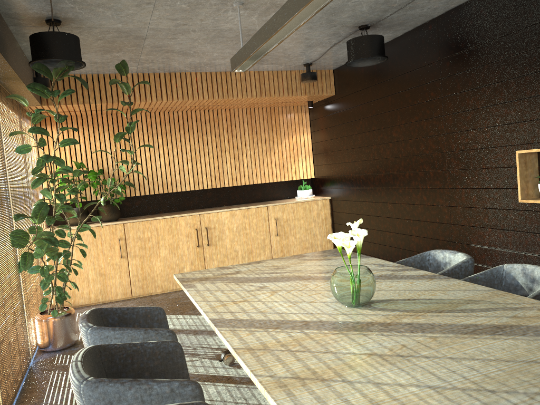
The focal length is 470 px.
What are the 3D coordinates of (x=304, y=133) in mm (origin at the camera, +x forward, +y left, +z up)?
(9166, -667, 1349)

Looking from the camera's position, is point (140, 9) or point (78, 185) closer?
point (140, 9)

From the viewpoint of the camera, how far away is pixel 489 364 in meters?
2.01

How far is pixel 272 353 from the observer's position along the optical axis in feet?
7.74

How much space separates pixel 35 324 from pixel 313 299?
3.80 metres

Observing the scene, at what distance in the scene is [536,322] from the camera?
95.8 inches

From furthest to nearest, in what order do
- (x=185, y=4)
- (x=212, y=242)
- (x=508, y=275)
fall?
(x=212, y=242), (x=185, y=4), (x=508, y=275)

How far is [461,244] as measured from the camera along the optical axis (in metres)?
5.59

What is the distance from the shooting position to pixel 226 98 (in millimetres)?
7466

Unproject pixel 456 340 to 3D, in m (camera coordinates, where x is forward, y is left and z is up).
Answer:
(2.30, -0.92, -0.68)

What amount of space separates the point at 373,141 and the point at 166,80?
130 inches

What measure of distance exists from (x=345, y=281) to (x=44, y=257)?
5586 mm

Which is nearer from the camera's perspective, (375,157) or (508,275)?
(508,275)

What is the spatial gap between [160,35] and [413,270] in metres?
3.75

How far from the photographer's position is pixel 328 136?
27.9ft

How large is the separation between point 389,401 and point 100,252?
6443mm

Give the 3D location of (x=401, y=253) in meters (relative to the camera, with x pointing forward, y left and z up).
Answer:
(6.79, -1.90, -0.75)

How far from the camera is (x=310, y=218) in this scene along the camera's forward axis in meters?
8.60

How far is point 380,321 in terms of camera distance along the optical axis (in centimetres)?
267

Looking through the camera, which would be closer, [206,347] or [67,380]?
[67,380]

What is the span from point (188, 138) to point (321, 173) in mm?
2585

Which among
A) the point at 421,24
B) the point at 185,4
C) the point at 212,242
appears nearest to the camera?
the point at 185,4

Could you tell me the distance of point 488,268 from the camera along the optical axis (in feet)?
17.1
